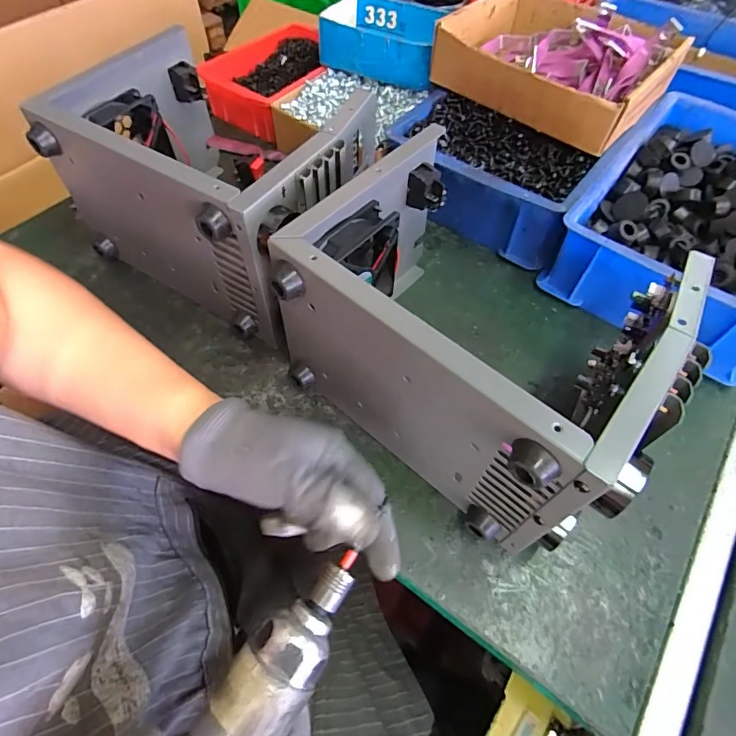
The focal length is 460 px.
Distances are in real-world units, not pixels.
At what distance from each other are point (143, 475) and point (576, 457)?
1.163 ft

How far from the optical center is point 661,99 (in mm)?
508

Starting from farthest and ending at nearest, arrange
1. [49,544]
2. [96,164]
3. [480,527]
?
[96,164] > [480,527] > [49,544]

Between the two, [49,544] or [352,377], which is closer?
[49,544]

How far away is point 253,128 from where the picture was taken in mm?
594

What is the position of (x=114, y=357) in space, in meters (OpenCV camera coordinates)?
(-0.159, -0.007, 0.288)

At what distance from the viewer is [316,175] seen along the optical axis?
337 mm

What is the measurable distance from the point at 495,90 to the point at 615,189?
16.0 centimetres

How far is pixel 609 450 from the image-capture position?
0.211 meters

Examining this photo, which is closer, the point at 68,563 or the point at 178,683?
the point at 68,563

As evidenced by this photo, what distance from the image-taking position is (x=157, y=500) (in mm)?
417

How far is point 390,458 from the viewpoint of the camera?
364mm

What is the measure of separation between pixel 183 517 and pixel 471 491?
28.1 cm

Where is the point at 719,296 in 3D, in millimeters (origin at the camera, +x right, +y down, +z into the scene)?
(273, -56, 355)

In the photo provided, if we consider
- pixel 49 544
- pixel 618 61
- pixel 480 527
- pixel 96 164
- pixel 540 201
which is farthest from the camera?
pixel 618 61

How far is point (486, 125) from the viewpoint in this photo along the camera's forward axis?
511 millimetres

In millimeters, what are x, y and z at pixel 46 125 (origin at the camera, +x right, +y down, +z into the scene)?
(-249, -188, 355)

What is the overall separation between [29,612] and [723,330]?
0.489 m

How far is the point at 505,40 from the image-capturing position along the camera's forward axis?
1.773ft

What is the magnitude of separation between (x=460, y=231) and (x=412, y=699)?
1.543 feet

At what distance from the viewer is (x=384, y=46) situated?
1.745 feet

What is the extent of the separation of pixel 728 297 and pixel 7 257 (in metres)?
0.521
